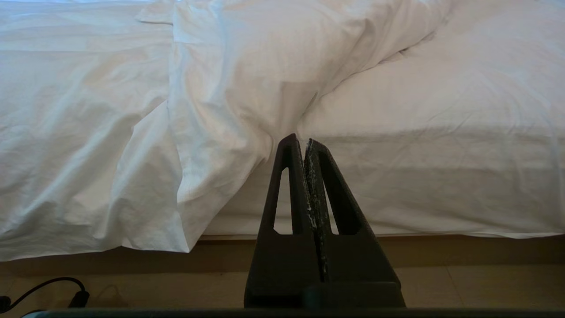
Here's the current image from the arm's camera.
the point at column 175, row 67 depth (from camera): 0.373 m
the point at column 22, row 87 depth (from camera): 0.369 m
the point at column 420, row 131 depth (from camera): 0.402 m
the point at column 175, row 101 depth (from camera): 0.332 m
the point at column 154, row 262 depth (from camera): 0.748 m
